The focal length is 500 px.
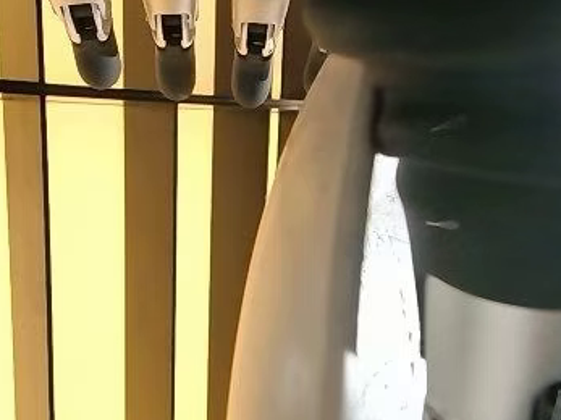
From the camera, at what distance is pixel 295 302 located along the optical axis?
0.080 metres

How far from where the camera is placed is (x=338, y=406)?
8.2 cm

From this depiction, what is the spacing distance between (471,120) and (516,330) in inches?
1.20

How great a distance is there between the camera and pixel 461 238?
0.074 m

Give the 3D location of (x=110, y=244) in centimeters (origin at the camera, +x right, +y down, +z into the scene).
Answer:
(-25.4, 5.3, 73.5)

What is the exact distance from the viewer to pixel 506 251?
0.234ft

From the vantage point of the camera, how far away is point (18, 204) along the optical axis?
2.038 ft

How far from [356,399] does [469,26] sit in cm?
5.7

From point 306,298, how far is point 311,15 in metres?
0.041

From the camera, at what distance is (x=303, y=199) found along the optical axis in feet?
0.260

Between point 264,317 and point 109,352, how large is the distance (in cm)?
75.4

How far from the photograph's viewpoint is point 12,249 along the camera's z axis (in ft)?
2.044

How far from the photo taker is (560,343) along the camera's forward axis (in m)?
0.075

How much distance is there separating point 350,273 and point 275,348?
0.055ft

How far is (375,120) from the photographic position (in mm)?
74

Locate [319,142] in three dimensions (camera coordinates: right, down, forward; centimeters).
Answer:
(0.6, -1.0, 7.8)

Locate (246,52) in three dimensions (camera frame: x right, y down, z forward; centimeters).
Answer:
(-1.2, -5.4, 17.5)
